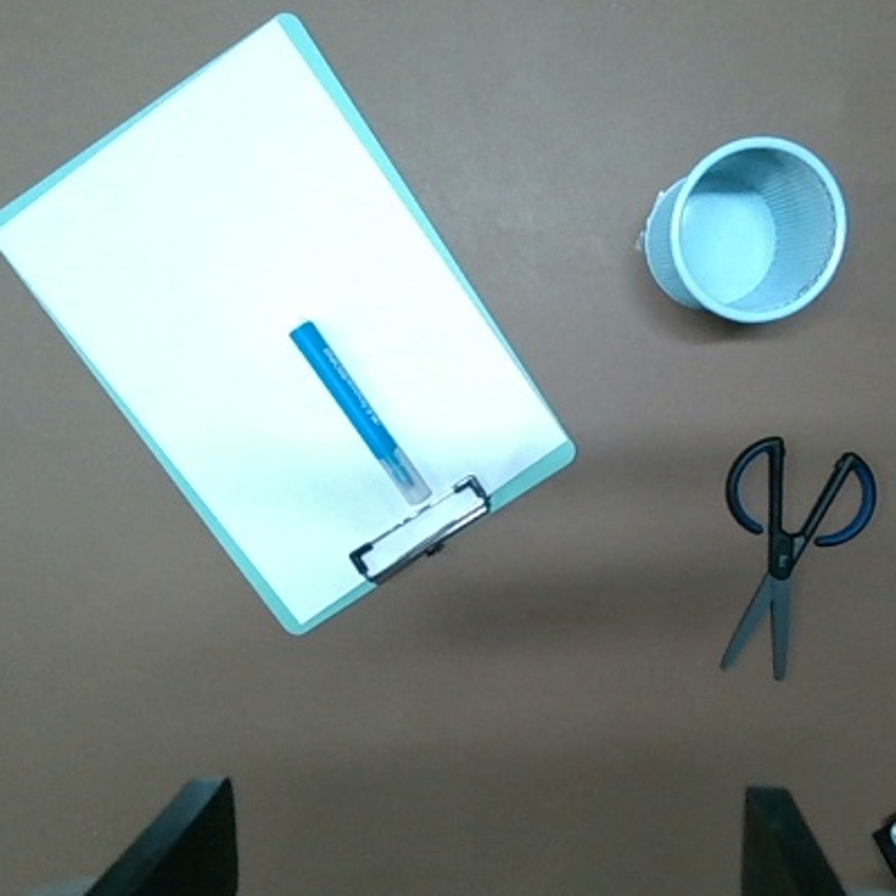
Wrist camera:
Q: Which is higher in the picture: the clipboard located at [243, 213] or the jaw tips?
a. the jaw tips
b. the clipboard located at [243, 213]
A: b
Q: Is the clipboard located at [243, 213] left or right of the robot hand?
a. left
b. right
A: a
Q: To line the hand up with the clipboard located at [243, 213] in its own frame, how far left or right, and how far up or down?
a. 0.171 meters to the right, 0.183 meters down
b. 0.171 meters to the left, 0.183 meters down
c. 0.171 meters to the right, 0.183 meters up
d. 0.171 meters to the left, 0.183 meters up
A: d
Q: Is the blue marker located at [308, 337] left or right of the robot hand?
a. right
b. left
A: b
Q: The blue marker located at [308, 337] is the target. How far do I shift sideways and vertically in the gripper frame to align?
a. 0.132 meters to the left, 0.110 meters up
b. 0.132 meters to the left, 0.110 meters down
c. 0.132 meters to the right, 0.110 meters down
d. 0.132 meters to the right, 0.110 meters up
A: a
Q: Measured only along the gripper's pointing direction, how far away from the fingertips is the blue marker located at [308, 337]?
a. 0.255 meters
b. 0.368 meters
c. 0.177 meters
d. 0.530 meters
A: b
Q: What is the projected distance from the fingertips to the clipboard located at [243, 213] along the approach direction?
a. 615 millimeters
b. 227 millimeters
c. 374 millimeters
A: c
